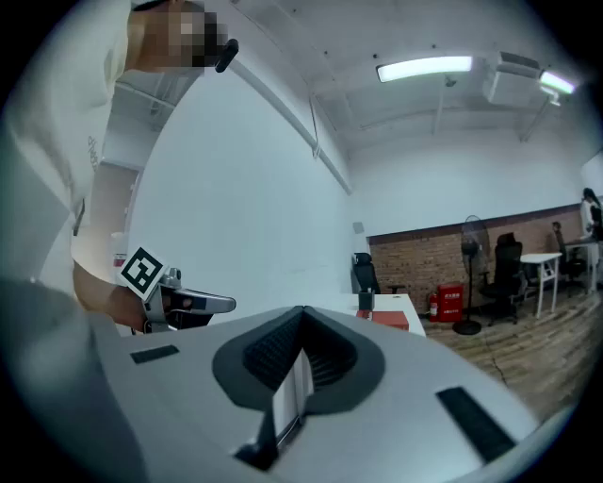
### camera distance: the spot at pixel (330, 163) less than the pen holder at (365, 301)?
no

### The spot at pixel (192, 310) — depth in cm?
about 17.6cm

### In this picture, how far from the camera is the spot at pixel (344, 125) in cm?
about 192.5cm

